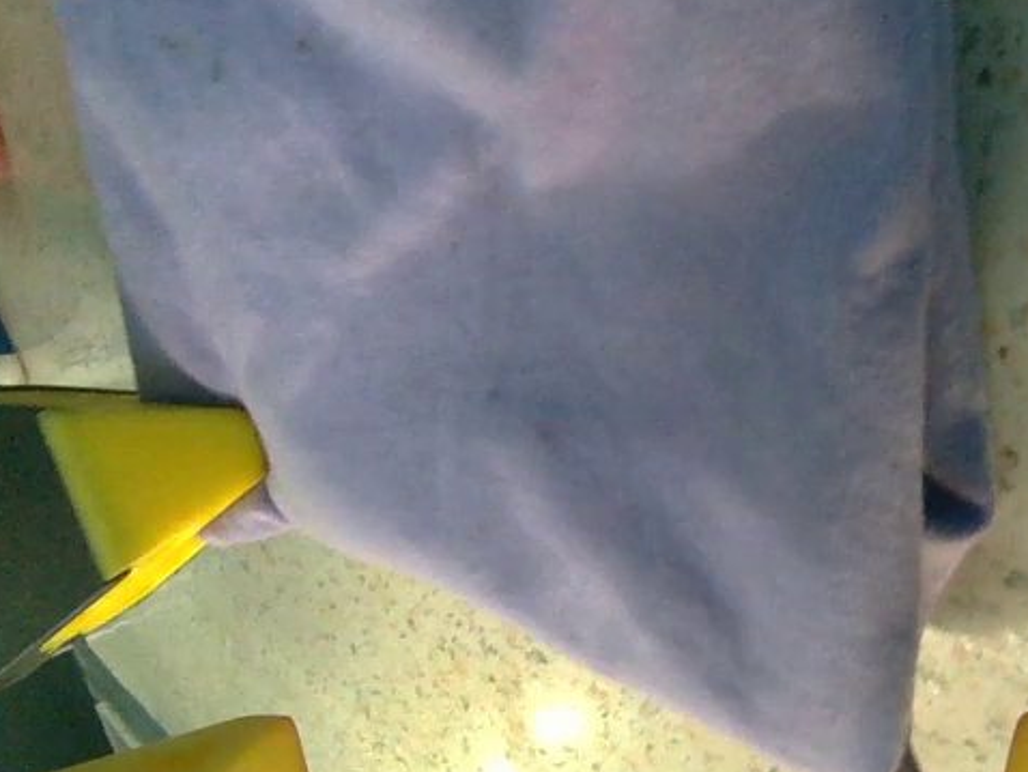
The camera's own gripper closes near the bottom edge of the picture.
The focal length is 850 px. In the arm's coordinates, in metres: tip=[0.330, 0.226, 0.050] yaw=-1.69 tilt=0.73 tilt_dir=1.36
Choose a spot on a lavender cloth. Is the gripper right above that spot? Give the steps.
Lavender cloth: pixel (555, 231)
Spot straight below the gripper: (766, 664)
Gap right in the image ≈ -0.036 m
Gap up in the image ≈ 0.051 m
Image right, in the arm's axes = (cos(yaw), sin(yaw)) = (cos(-1.69), sin(-1.69)) = (-0.119, -0.993)
Image up, in the arm's axes = (-sin(yaw), cos(yaw)) = (0.993, -0.119)
Move = gap right · image right + gap up · image up = -0.036 · (-0.119, -0.993) + 0.051 · (0.993, -0.119) = (0.055, 0.030) m
Goal = tip + move = (0.330, 0.226) + (0.055, 0.030) = (0.385, 0.256) m
Length of the move = √(0.055² + 0.030²) = 0.063 m
Lined up (within 0.02 m)? 0.063 ≥ 0.02, so no
